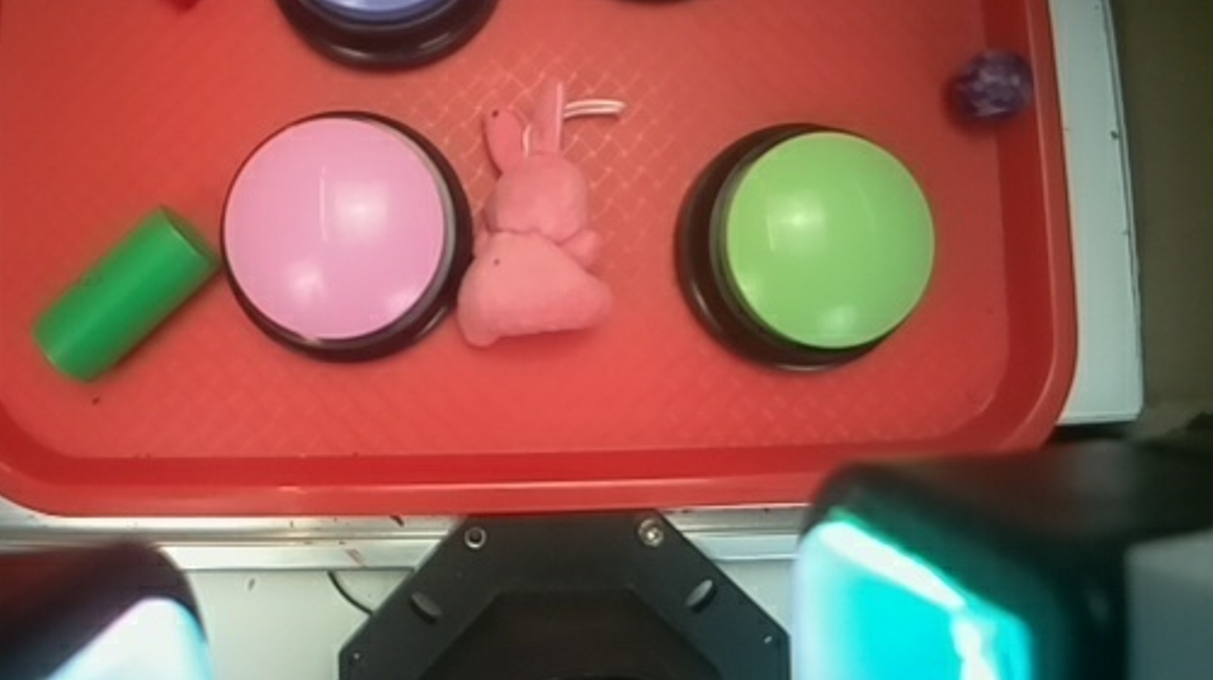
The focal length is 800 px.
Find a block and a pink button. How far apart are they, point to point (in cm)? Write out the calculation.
Block: pixel (124, 294), depth ≈ 25.6 cm
Pink button: pixel (347, 228), depth ≈ 24.8 cm
Gap across the image ≈ 7.7 cm
Depth gap = 25.6 − 24.8 = 0.8 cm
Straight-line distance = √(gap across the image² + depth gap²) = √(7.7² + 0.8²) = 7.7 cm
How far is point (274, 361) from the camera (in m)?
0.285
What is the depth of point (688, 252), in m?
0.280
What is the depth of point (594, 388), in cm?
28.7
